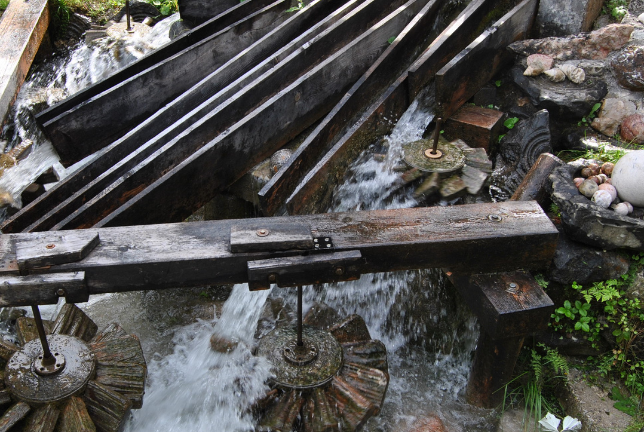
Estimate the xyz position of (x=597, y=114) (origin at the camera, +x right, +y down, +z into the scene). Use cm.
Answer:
(214, -79, 501)

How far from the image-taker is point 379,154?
4.82 m

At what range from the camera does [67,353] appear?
3930 millimetres

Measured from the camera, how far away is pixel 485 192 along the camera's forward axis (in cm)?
465

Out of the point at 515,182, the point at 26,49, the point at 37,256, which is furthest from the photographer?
the point at 26,49

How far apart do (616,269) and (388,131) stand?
188cm

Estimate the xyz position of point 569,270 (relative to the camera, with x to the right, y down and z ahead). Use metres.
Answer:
(1.55, 0.34, 3.99)

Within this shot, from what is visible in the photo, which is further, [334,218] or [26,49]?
[26,49]

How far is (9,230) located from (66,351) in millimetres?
852

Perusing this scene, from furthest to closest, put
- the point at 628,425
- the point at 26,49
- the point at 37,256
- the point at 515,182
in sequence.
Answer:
1. the point at 26,49
2. the point at 515,182
3. the point at 628,425
4. the point at 37,256

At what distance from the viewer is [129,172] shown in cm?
413

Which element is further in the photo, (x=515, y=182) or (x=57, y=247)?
(x=515, y=182)

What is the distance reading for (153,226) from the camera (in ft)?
11.2

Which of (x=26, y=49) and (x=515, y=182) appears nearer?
(x=515, y=182)

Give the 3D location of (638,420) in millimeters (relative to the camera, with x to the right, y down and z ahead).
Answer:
(1858, 1206, 3740)

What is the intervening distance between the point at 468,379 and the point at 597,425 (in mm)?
866

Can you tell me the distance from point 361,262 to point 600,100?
9.32ft

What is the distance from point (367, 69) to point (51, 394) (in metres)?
3.51

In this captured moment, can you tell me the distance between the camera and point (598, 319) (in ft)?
13.3

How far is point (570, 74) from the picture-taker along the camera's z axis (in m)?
5.13

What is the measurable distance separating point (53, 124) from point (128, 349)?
1.85 metres

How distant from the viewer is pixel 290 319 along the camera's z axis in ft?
15.2

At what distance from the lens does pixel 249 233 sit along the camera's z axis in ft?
10.9
